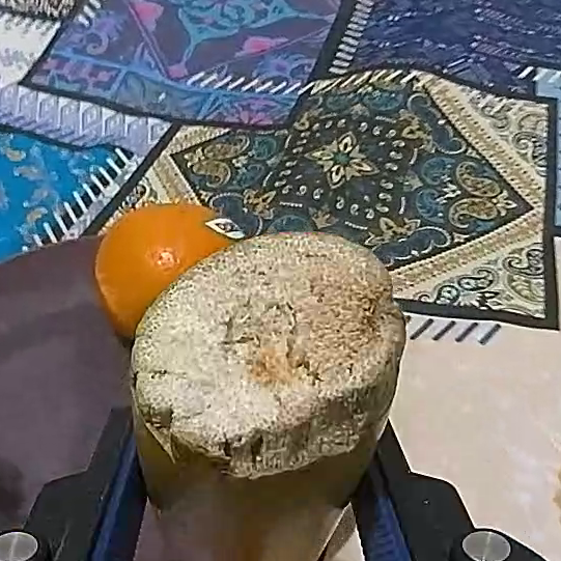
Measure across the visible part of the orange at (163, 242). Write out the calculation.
Actual size ≈ 5.6 cm
Edge pixels: (102, 300), (203, 206)
Apparent size = √((203 − 102)² + (300 − 206)²) = 138 px
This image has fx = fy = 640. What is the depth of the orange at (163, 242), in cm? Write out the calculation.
Depth = focal length × actual size / apparent size = 640 × 5.6 / 138 = 26.0 cm
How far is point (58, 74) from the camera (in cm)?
43.5
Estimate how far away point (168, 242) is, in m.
0.249
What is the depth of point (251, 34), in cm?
46.3
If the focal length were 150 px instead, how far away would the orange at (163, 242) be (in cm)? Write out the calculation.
Depth = focal length × actual size / apparent size = 150 × 5.6 / 138 = 6.1 cm
